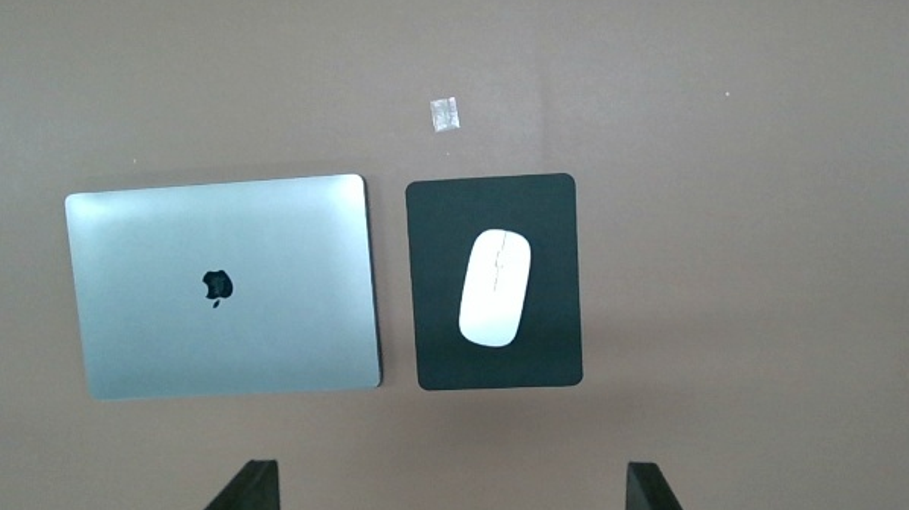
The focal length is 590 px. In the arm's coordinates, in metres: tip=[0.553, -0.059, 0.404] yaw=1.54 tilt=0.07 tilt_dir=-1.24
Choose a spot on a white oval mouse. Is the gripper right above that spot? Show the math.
White oval mouse: pixel (496, 289)
Spot straight below the gripper: (510, 271)
Offset right in the picture ≈ -0.013 m
Offset up in the picture ≈ -0.015 m
Picture right, in the arm's axes = (cos(yaw), sin(yaw)) = (cos(1.54), sin(1.54)) = (0.031, 1.000)
Picture up, in the arm's axes = (-sin(yaw), cos(yaw)) = (-1.000, 0.031)
Move = offset right × picture right + offset up × picture up = -0.013 × (0.031, 1.000) + (-0.015) × (-1.000, 0.031) = (0.015, -0.013) m
New position = tip + move = (0.553, -0.059) + (0.015, -0.013) = (0.568, -0.072) m
Length of the move = √(0.015² + (-0.013)²) = 0.01985 m
Lined up (within 0.02 m)? 0.01985 < 0.02, so yes
